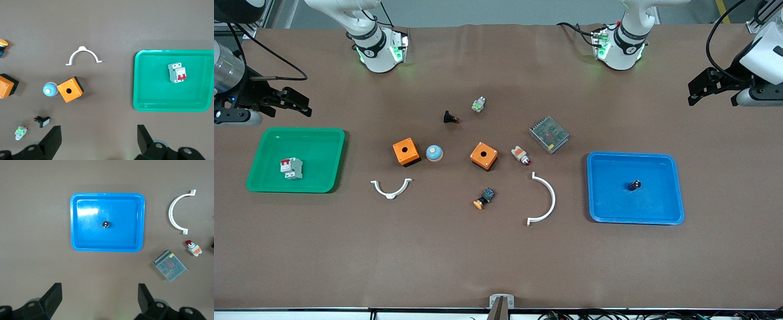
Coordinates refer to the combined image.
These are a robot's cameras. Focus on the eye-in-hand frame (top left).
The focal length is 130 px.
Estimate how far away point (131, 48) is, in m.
0.541
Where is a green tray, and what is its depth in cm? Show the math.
Pixel: (138, 86)
Edges: (173, 49), (173, 111)
Span in pixels = 111 - 49 = 62 px
Physical span ~ 26.6 cm
Depth = focal length * physical span / span in pixels = 130 * 26.6 / 62 = 55.8 cm
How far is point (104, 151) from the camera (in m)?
0.641
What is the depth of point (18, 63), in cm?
56.5
